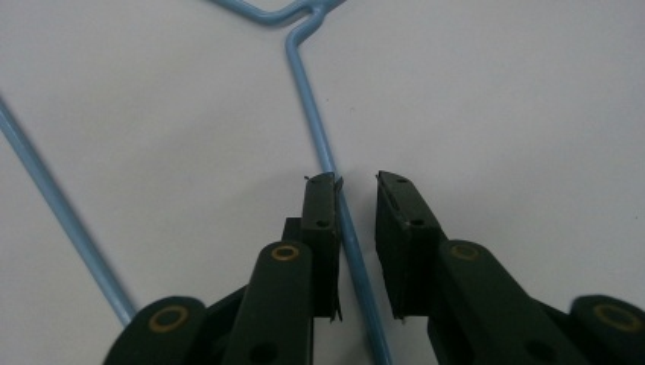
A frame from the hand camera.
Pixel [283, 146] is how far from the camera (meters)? Roughly 0.116m.
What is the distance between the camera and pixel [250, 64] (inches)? Roughly 4.8in.
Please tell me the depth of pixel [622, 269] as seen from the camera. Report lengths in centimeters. Its depth is about 10.6cm.
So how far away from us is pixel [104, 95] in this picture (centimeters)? Looks like 12.0cm.
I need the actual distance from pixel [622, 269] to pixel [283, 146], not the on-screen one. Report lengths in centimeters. ~11.9cm
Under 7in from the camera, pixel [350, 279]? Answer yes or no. yes
